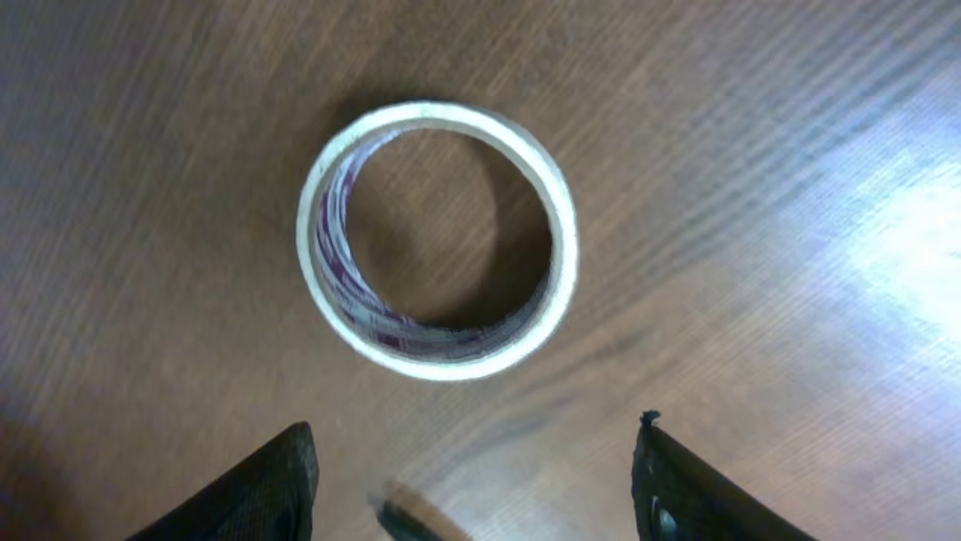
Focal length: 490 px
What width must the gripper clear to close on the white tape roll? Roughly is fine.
0.09 meters.

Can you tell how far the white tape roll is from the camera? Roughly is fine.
0.17 meters.

